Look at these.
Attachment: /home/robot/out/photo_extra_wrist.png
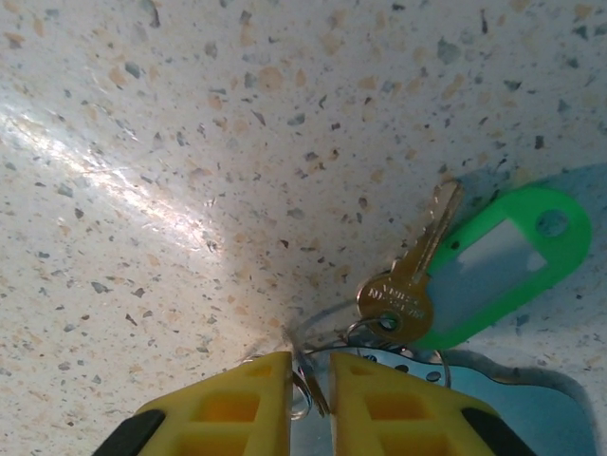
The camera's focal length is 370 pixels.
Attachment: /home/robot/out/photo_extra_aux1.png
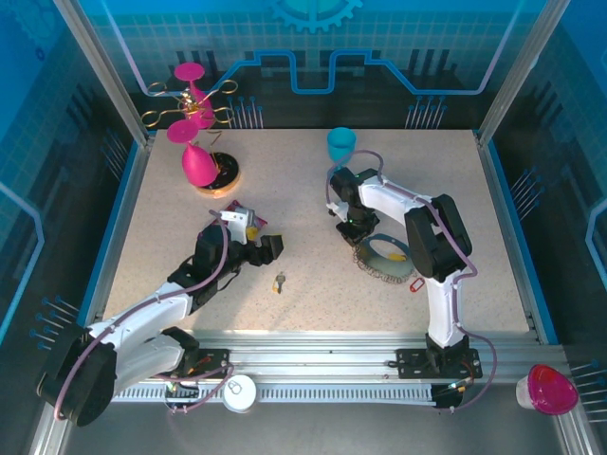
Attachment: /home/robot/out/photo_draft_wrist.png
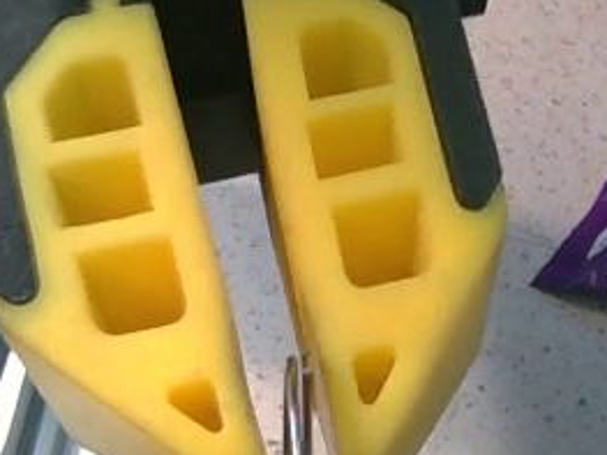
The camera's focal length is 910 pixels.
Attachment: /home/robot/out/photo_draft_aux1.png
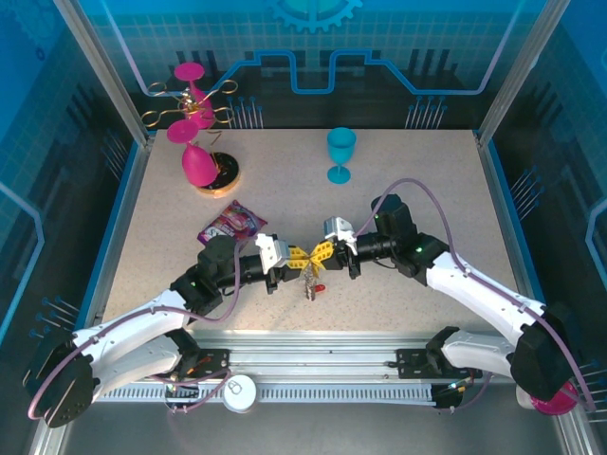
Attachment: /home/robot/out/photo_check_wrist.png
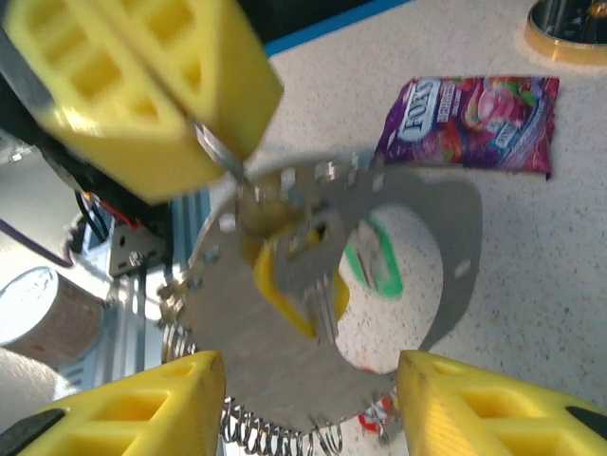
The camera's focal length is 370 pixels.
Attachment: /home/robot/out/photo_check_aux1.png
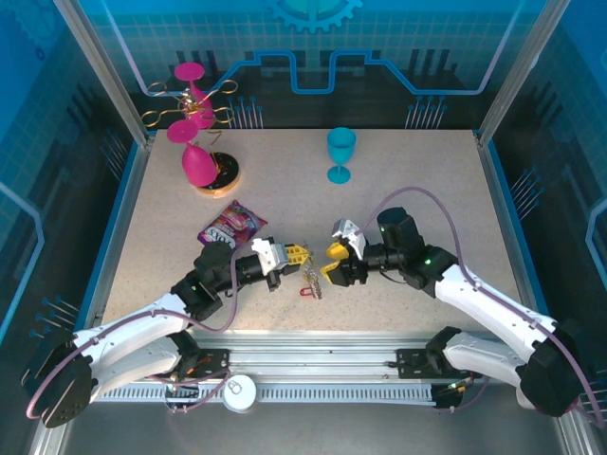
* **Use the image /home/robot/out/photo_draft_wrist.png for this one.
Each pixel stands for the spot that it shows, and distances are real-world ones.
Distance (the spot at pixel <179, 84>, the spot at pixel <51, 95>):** 43 mm
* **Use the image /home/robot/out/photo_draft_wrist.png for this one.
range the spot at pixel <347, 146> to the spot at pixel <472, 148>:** 15 mm
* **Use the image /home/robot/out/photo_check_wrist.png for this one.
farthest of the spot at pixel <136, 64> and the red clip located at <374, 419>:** the red clip located at <374, 419>
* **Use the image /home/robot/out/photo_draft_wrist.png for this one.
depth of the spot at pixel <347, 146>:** 109 mm
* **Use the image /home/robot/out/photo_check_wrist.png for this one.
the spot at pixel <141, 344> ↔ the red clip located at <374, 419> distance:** 217 mm
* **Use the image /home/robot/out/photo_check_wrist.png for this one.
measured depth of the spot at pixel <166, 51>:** 76 mm
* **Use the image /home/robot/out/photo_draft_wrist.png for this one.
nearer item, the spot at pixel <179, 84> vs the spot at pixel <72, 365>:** the spot at pixel <72, 365>
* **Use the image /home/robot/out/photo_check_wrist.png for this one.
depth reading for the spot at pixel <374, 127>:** 431 mm
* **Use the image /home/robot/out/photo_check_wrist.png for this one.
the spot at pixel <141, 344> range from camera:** 338 mm
